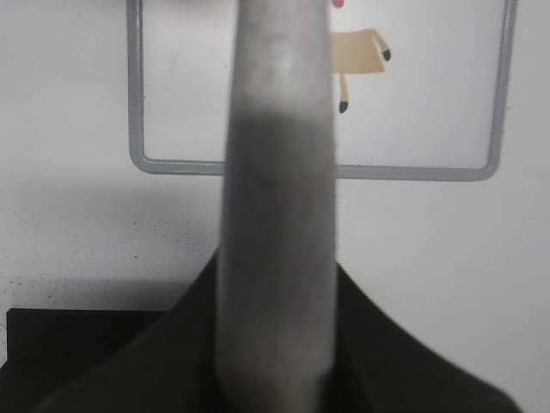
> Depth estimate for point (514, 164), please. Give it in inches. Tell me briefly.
Point (514, 164) sits 10.6 in from the camera.
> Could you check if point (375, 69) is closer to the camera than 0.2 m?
No
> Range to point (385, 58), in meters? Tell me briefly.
The depth of point (385, 58) is 0.246 m.
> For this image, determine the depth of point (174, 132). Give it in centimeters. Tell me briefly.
The range from the camera to point (174, 132) is 24.1 cm.
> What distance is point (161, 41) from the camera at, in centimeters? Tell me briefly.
Point (161, 41) sits 23.3 cm from the camera.
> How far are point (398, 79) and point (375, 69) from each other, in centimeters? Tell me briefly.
Between point (398, 79) and point (375, 69), the distance is 1.5 cm.
